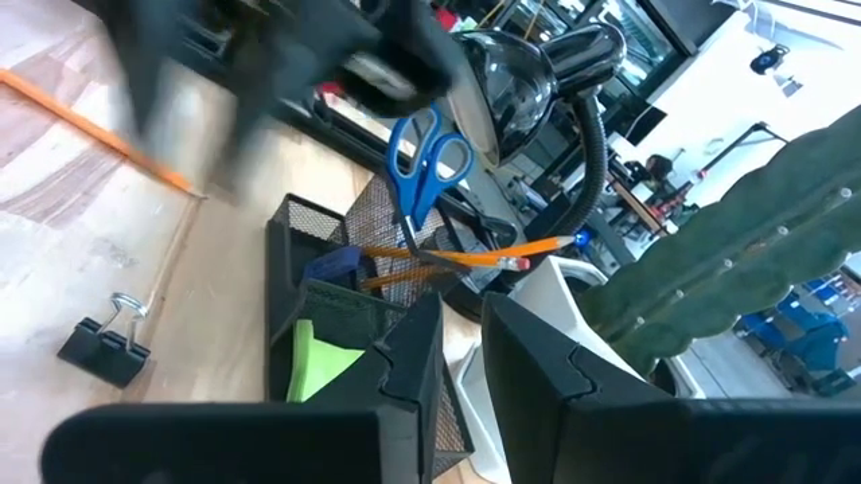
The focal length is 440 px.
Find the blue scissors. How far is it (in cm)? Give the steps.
Position in the image: (420, 182)
Edges: (395, 187), (456, 133)
Size in the image = √((456 - 395)² + (187 - 133)²) = 81 px
Physical size ≈ 6.7 cm
Distance from the camera = focal length · physical size / size in the image = 440 · 6.7 / 81 = 36.4 cm
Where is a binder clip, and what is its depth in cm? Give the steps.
Position in the image: (102, 351)
Edges: (93, 374), (131, 298)
Size in the image = √((131 - 93)² + (374 - 298)²) = 85 px
Physical size ≈ 3.9 cm
Distance from the camera = focal length · physical size / size in the image = 440 · 3.9 / 85 = 20.2 cm
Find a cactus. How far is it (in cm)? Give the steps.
Position in the image: (775, 235)
Edges: (716, 203), (783, 296)
Size in the image = √((783 - 716)² + (296 - 203)²) = 115 px
Physical size ≈ 6.4 cm
Distance from the camera = focal length · physical size / size in the image = 440 · 6.4 / 115 = 24.5 cm
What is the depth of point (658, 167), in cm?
365.6
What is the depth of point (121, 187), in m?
0.290
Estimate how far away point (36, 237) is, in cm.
23.0
